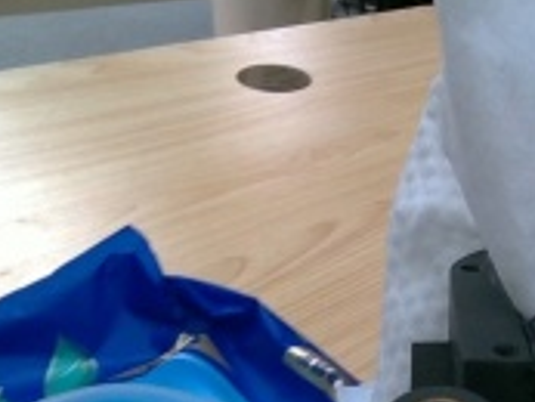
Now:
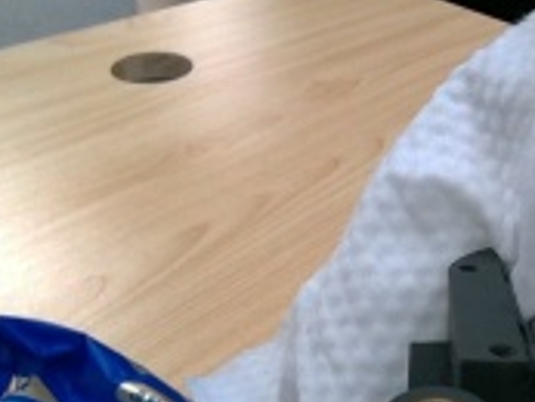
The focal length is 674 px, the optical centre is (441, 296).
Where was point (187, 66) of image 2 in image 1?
[305, 80]
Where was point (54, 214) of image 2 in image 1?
[193, 199]
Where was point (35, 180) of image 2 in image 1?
[175, 167]
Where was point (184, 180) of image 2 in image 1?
[310, 181]
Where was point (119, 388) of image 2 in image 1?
[287, 351]
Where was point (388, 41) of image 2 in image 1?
hidden
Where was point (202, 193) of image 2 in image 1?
[328, 193]
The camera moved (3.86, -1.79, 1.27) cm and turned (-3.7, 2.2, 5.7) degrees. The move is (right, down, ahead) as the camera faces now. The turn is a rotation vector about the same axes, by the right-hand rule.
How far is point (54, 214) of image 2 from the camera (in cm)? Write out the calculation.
Same point in image 1: (193, 199)
Lens distortion: small
Without the rotation = (193, 199) rotated by (3.7, -2.2, -5.7) degrees = (150, 180)
Disparity in x = 150 - 54 = 96 px
Pixels from centre = 150 - 441 = -291 px
Depth = (focal length × move right - pixels from centre × move ahead) / disparity = (674 × 3.86 - (-291) × 1.27) / 96 = (2601.64 - (-369.57)) / 96 = 2971.21 / 96 = 31.0 cm
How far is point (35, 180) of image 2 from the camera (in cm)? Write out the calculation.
Same point in image 1: (175, 167)
Lens distortion: small
Without the rotation = (175, 167) rotated by (3.7, -2.2, -5.7) degrees = (127, 148)
Disparity in x = 127 - 35 = 92 px
Pixels from centre = 127 - 441 = -314 px
Depth = (focal length × move right - pixels from centre × move ahead) / disparity = (674 × 3.86 - (-314) × 1.27) / 92 = (2601.64 - (-398.78)) / 92 = 3000.42 / 92 = 32.6 cm
